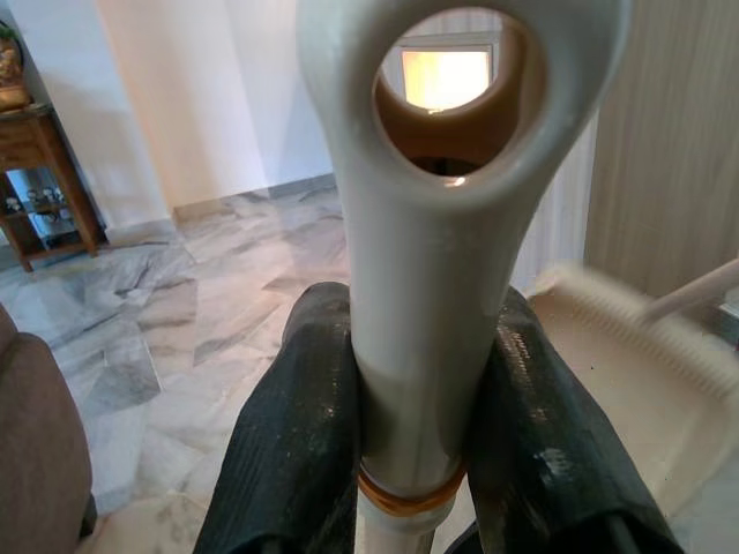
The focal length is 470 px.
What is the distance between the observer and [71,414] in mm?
880

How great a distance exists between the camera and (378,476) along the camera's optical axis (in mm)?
84

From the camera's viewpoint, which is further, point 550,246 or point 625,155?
point 550,246

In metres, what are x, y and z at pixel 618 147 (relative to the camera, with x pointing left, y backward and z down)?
(-0.467, -0.888, -0.244)

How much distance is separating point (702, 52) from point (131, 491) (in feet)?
4.75

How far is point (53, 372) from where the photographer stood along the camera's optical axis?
858 millimetres

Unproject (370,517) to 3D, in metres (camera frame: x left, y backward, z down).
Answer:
(0.001, -0.092, 0.048)

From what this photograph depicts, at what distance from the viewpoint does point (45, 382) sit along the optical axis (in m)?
0.83

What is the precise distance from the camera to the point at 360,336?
0.07 m

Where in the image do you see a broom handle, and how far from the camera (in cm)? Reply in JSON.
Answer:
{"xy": [427, 290], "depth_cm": 5.8}

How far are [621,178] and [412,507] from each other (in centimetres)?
99.1

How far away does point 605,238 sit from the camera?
0.98 metres

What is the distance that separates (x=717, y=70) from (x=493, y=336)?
43.11 inches

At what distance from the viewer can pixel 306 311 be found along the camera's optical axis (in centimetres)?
7.9

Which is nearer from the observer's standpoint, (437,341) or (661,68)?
(437,341)

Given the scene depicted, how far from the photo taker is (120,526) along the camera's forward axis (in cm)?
95.6

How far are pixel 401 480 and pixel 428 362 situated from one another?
0.03 meters

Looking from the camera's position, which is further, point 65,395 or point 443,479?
point 65,395
